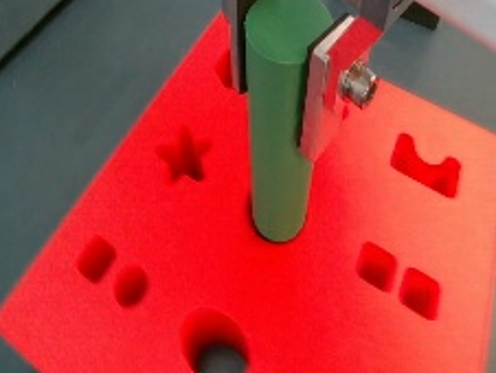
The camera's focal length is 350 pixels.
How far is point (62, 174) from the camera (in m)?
0.276
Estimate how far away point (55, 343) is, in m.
0.171
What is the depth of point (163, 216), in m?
0.203
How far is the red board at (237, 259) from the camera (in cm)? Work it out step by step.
Real size: about 23.2 cm
Edges: (81, 199), (487, 355)
Size in the image = sqrt((487 - 81)^2 + (355 - 199)^2) = 435 px
Distance from the camera = focal length * real size / size in the image = 350 * 23.2 / 435 = 18.7 cm
